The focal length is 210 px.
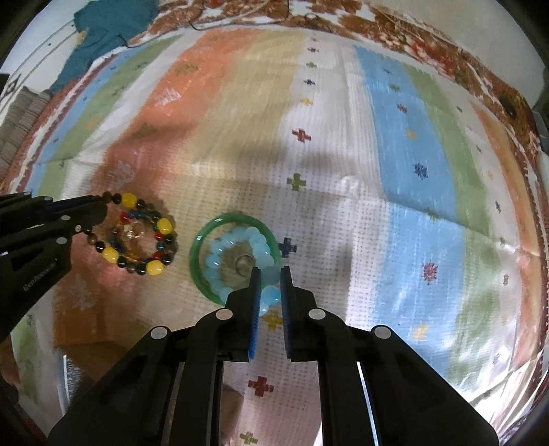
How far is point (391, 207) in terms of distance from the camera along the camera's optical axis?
16.5cm

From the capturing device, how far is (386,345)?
5.6 cm

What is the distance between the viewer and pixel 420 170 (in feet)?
0.627

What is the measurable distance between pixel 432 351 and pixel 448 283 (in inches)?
2.74

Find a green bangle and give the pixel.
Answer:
(202, 247)

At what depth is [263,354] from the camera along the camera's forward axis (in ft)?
0.446

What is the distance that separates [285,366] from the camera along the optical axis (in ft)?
0.431

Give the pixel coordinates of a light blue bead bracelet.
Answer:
(236, 254)

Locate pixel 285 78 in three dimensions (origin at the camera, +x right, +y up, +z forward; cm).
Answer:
(1.5, 19.6, 23.5)

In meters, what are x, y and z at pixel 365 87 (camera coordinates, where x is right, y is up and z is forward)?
(0.133, 0.197, 0.238)

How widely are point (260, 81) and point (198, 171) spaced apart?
0.513 feet

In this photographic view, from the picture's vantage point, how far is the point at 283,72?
0.240m

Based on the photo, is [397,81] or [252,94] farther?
[397,81]

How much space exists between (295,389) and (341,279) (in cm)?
9.5

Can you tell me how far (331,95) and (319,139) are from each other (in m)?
0.086

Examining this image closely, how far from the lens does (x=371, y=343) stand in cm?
6.1

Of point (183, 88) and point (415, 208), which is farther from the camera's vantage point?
point (183, 88)

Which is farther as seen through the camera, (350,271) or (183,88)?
(183,88)

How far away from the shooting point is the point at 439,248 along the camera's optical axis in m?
0.161
